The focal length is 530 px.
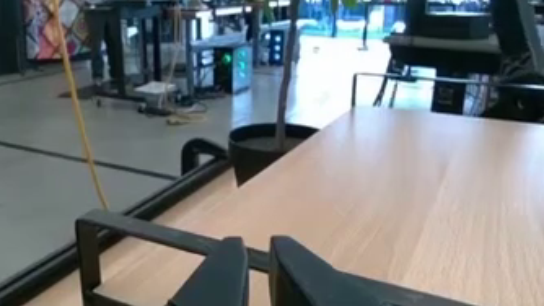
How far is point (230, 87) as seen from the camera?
5055 millimetres

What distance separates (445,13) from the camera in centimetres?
121.8

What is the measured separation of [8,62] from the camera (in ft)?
16.89

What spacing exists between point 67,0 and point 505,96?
4.89 meters

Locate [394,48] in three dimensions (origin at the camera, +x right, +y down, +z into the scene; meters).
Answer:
(0.282, -0.246, 1.286)

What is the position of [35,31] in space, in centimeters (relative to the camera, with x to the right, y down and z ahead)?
(-249.9, -128.1, 529.5)

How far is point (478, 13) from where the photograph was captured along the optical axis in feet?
3.91

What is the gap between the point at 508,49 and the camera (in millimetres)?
718

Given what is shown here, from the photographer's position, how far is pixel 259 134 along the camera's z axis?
26.52 inches

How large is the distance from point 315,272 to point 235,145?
0.53 m

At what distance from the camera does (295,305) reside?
0.08m

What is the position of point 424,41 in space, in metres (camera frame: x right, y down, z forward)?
(0.336, -0.251, 1.241)

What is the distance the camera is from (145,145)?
140.95 inches

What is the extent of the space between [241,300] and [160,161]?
130.20 inches

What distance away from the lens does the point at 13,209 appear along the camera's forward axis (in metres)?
2.65
